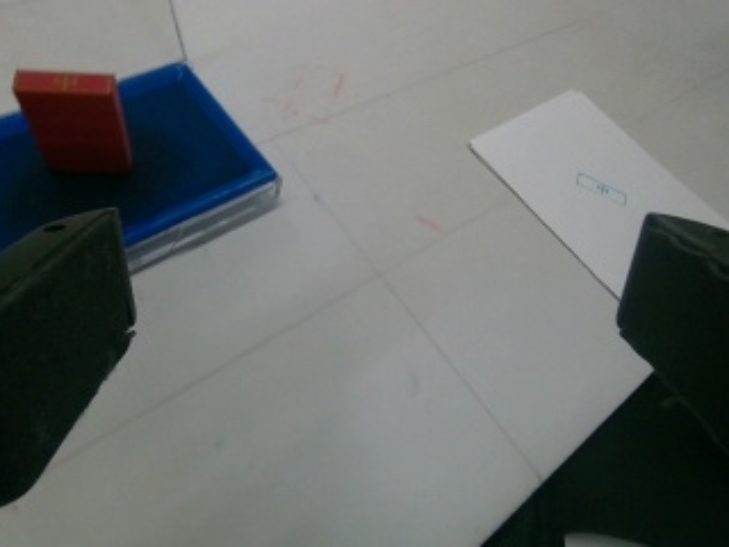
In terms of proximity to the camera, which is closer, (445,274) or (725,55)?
(445,274)

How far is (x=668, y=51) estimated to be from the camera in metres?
0.39

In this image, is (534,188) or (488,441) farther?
(534,188)

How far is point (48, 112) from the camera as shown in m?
0.17

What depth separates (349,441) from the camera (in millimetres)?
187

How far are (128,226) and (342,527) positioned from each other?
14.0 centimetres

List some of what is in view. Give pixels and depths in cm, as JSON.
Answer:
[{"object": "tray", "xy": [235, 128], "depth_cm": 22.9}]

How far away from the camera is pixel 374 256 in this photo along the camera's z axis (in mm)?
232

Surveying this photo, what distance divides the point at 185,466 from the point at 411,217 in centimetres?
15.0

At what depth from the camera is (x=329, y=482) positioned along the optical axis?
178mm

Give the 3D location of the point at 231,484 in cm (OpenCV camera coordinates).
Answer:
(-4.7, 7.4, 17.0)

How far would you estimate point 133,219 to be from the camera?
19.5 cm

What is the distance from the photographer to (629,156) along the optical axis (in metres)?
0.31

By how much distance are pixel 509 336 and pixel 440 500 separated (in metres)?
0.08

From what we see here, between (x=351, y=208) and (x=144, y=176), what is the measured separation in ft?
0.31

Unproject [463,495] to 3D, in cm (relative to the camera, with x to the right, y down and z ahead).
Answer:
(3.7, 8.4, 18.8)

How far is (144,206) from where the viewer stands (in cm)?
20.0

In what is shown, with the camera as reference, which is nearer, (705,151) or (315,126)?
(315,126)
